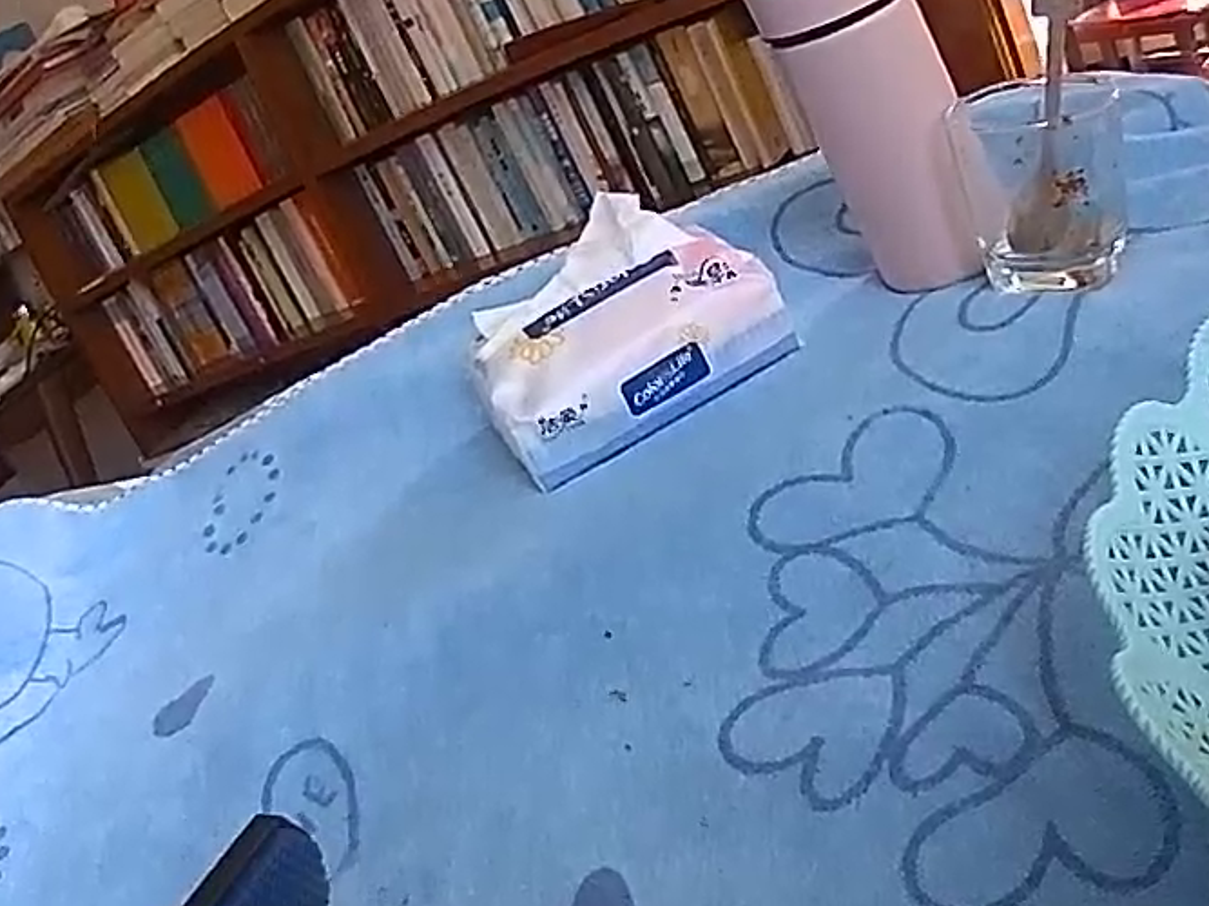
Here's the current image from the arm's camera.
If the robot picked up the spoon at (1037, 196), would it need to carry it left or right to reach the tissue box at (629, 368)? left
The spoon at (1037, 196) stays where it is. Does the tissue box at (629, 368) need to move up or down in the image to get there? up
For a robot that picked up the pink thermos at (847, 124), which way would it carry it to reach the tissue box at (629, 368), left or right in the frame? left
